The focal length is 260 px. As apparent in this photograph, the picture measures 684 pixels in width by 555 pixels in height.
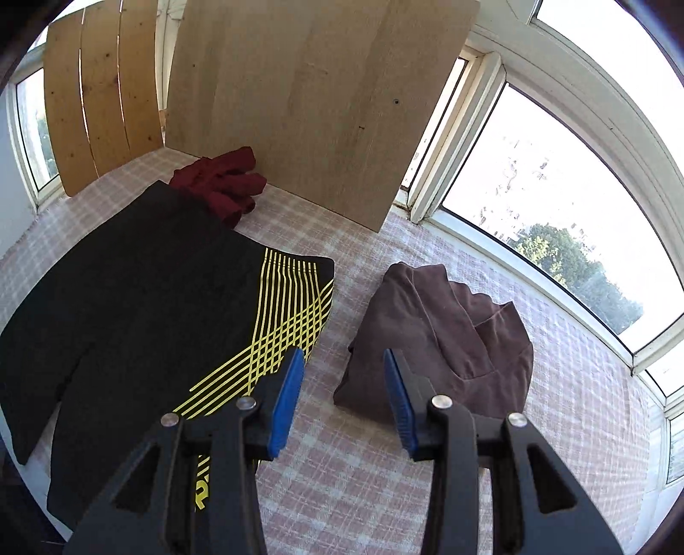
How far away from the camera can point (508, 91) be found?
0.879ft

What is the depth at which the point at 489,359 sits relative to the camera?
276 millimetres

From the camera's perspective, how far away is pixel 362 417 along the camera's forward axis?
0.819ft

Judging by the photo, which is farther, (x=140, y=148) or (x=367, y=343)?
(x=140, y=148)

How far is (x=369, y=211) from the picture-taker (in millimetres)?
404

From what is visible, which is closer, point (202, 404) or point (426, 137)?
point (202, 404)

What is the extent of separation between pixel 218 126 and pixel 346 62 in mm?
273

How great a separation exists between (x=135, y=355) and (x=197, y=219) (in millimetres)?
184

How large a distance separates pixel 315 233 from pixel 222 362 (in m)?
0.23

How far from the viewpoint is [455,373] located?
0.25 metres

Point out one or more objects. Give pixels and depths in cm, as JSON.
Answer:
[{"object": "folded brown garment", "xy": [445, 337], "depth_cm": 28.2}, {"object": "wooden board", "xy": [312, 98], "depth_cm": 31.6}]

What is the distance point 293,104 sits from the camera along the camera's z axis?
1.084 feet

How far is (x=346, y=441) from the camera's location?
23.2 cm

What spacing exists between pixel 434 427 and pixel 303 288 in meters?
0.25

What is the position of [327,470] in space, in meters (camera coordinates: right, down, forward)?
(-0.015, 0.178, 0.209)

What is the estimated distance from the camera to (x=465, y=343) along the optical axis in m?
0.28

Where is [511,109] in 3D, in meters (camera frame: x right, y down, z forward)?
(0.272, -0.284, 0.289)
